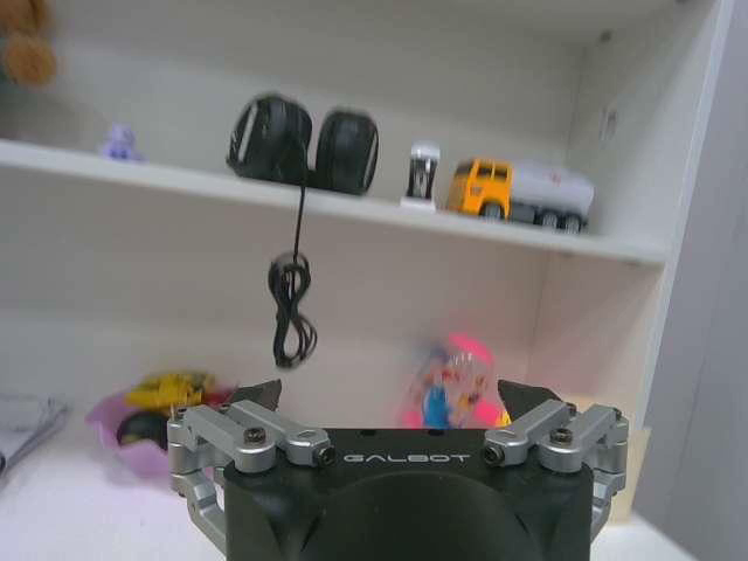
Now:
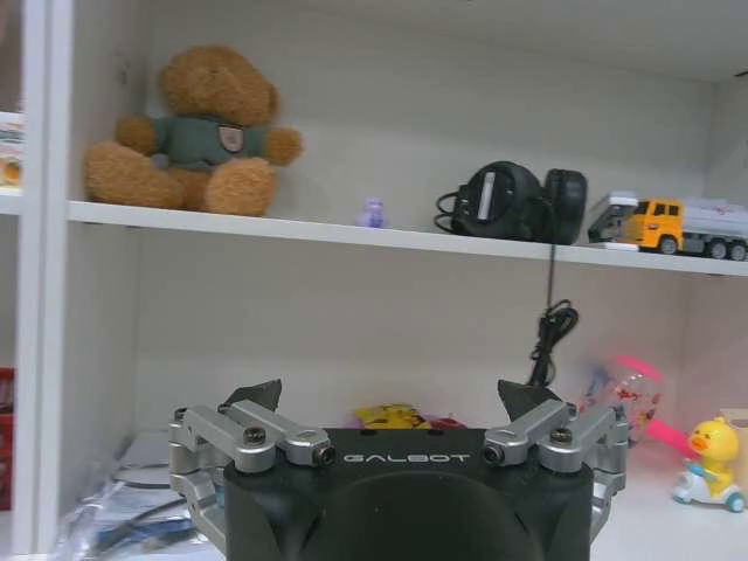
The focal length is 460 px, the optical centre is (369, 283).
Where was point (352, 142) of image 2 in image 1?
[149, 71]
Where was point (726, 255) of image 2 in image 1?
[557, 227]
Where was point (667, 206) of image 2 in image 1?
[494, 168]
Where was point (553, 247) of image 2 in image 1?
[303, 192]
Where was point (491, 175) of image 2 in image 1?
[255, 110]
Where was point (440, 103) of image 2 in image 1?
[258, 35]
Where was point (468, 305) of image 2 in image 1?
hidden
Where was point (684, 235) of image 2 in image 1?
[512, 202]
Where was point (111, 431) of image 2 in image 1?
out of view
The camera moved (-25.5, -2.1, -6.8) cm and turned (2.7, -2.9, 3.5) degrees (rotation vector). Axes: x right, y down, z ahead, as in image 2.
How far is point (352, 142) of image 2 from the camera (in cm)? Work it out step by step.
Same point in image 1: (149, 71)
Lens distortion: small
Corrected for the turn = (149, 71) rotated by (-2.7, 2.9, -3.5) degrees = (170, 114)
Parallax in x = 170 - 352 = -182 px
Pixels from centre = 170 - 369 = -199 px
Depth = (focal length * move right - pixels from centre * move ahead) / parallax = (460 * (-25.5) - (-199) * (-6.8)) / (-182) = (-11730 - 1353.2) / (-182) = -13083.2 / (-182) = 71.9 cm
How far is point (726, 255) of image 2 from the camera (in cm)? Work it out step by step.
Same point in image 1: (557, 227)
Lens distortion: small
Corrected for the turn = (557, 227) rotated by (-2.7, 2.9, -3.5) degrees = (580, 236)
Parallax in x = 580 - 726 = -146 px
Pixels from centre = 580 - 369 = 211 px
Depth = (focal length * move right - pixels from centre * move ahead) / parallax = (460 * (-25.5) - 211 * (-6.8)) / (-146) = (-11730 - (-1434.8)) / (-146) = -10295.2 / (-146) = 70.5 cm
